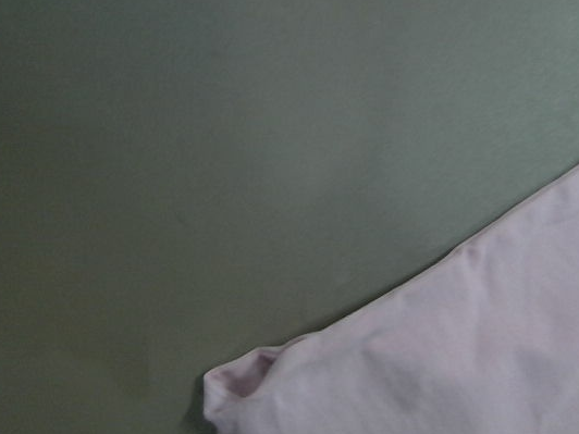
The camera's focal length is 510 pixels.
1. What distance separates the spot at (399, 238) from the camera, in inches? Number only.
7.6
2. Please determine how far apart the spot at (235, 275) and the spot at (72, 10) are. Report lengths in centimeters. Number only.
11.9
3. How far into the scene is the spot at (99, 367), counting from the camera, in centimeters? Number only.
18.2
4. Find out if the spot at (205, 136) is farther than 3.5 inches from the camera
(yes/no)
yes
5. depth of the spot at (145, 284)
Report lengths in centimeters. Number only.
18.6
